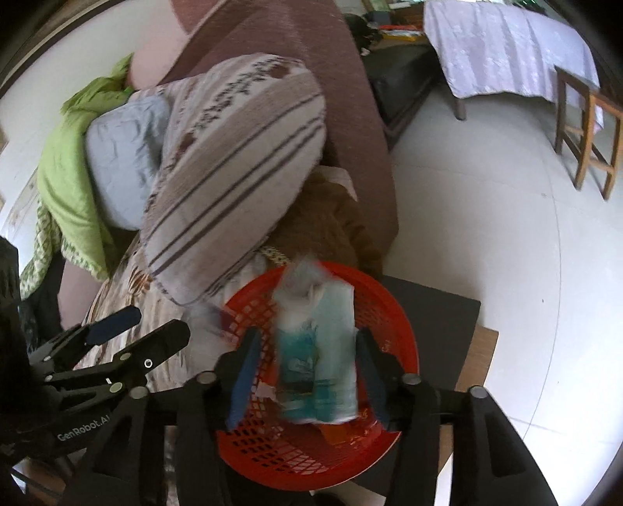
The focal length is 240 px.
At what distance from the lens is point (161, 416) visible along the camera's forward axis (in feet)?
0.199

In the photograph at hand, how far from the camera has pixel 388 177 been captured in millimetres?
529

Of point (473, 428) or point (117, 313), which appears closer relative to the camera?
point (473, 428)

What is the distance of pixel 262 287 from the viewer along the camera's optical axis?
248mm

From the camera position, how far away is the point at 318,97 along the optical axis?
0.201 meters

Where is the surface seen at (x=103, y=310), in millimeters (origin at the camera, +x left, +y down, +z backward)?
(557, 115, -469)

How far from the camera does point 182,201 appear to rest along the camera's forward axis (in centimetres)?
19.4

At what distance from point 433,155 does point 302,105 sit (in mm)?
958

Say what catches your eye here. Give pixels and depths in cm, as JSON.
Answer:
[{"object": "dark low table", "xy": [440, 334], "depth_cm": 30.0}, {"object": "brown garment", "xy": [330, 218], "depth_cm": 32.4}, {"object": "blurred white-and-teal packet", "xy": [322, 350], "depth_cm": 12.0}, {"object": "basket", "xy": [385, 311], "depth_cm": 18.4}]

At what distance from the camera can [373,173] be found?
18.59 inches

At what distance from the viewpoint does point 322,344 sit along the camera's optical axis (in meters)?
0.121

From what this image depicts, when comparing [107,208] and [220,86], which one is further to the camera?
[107,208]

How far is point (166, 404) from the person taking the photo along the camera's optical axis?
2.54 inches

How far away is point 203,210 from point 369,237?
24.9 centimetres

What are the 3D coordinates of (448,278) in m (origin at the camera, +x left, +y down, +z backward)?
(-0.396, 0.028, -0.590)

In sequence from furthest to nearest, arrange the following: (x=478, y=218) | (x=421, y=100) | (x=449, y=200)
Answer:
(x=421, y=100) > (x=449, y=200) > (x=478, y=218)

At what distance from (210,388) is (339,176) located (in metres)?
0.332

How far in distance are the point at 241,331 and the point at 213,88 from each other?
272mm
